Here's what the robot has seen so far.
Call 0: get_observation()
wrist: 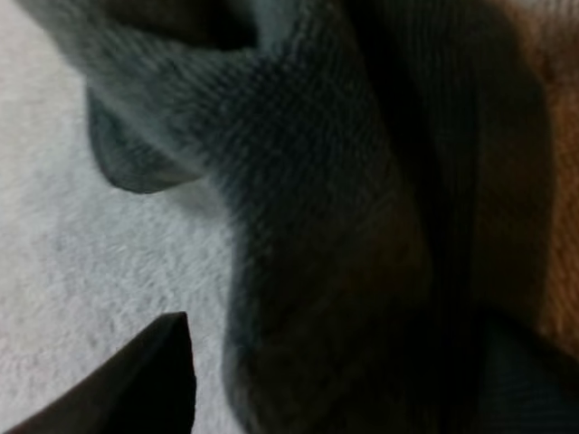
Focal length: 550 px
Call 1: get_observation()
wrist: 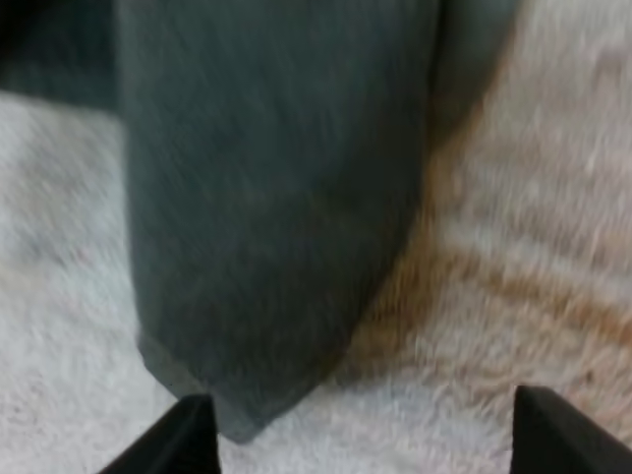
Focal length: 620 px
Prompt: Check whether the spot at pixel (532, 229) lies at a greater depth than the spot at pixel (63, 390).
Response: No.

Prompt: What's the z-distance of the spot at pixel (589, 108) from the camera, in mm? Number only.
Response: 181

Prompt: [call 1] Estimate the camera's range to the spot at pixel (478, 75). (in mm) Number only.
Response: 184

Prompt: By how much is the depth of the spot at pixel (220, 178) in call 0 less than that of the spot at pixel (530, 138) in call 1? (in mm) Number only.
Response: 80

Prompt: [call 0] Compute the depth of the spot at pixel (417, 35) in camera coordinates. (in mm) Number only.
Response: 113

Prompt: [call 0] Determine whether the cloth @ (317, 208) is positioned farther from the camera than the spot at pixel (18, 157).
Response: No.

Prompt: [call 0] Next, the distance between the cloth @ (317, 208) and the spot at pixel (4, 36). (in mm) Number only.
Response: 184

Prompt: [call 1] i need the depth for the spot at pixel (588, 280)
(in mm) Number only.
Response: 186

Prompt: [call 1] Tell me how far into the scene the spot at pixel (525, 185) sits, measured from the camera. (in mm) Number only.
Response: 185

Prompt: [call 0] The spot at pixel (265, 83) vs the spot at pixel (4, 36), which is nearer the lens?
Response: spot at pixel (265, 83)

